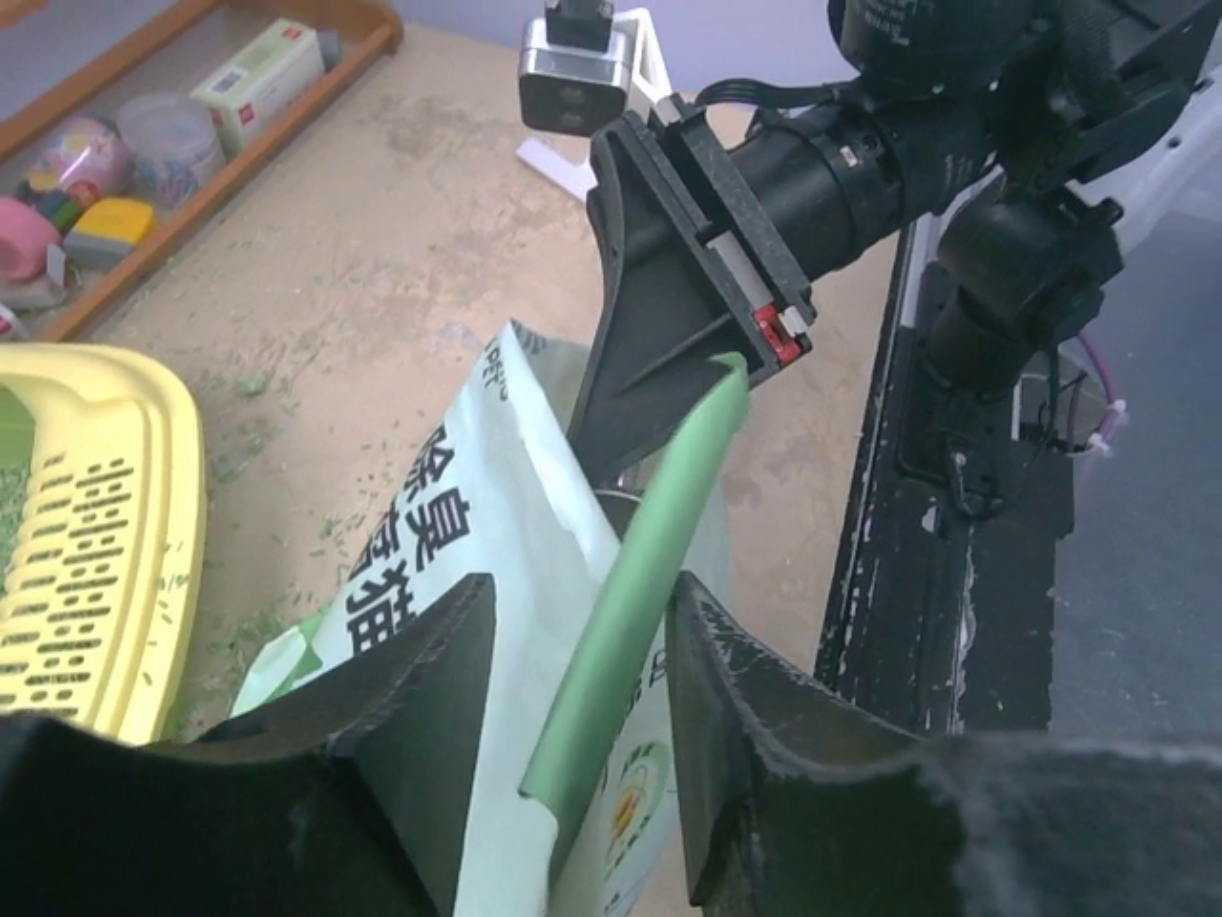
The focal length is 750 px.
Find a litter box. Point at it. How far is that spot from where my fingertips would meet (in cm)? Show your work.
Where the fingertips would meet: at (579, 590), depth ≈ 14.8 cm
Litter box: at (100, 591), depth ≈ 29.8 cm
Forward = object depth - fingertip depth = 29.8 - 14.8 = 15.0 cm
Right of the fingertips ≈ -20.3 cm
Down from the fingertips ≈ 2.6 cm
Total distance = √(forward² + right² + down²) = √(15.0² + (-20.3)² + 2.6²) = 25.4 cm
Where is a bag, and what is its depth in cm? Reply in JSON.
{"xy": [499, 501], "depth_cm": 21.3}
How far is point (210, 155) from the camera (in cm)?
53.4
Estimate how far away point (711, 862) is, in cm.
8.1
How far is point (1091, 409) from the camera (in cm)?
49.9
